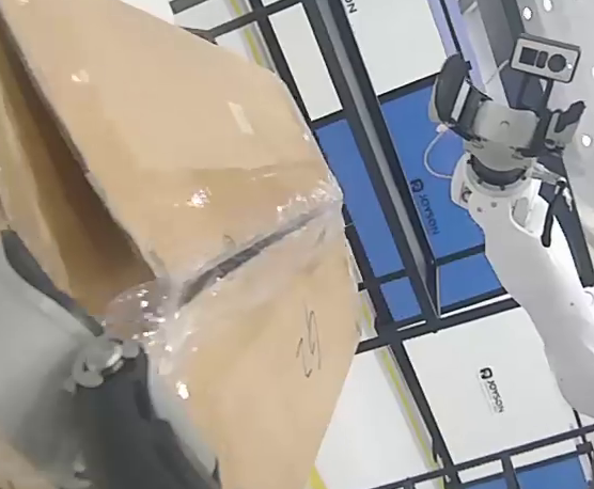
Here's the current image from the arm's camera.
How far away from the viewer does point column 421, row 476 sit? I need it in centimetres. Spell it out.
One hundred sixty-nine centimetres
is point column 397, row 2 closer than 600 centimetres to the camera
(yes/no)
Yes
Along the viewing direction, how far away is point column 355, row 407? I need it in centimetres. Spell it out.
Two hundred fifty-seven centimetres
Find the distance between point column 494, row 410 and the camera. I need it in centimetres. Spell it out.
Three hundred twenty-one centimetres
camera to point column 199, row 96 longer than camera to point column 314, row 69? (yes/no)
No
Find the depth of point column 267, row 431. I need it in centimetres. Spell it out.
Twenty-four centimetres
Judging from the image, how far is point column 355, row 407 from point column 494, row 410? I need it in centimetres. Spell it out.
One hundred twenty-one centimetres
